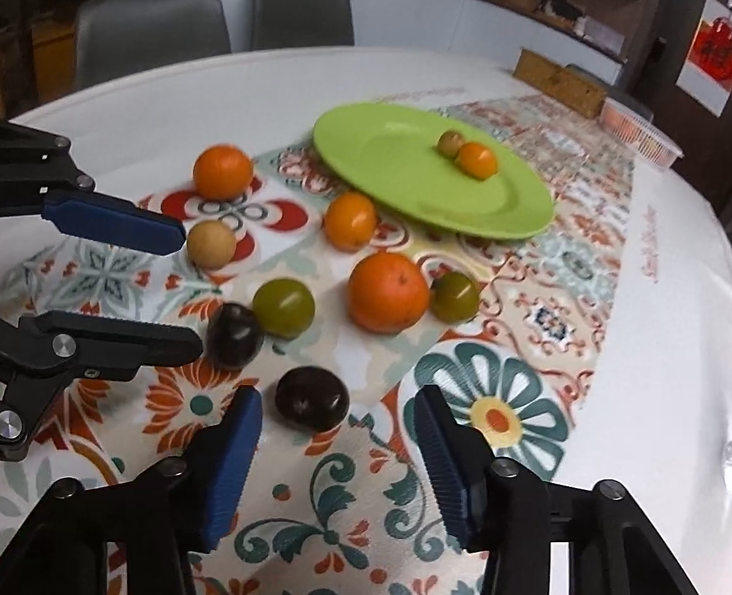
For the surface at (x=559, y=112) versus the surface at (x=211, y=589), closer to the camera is the surface at (x=211, y=589).
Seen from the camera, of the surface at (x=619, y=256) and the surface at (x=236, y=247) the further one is the surface at (x=619, y=256).
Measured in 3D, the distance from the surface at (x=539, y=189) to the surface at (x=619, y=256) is 4.3 inches.
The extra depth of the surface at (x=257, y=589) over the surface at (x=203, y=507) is 1.4 inches.
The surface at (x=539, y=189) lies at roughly 12.4 inches from the camera.
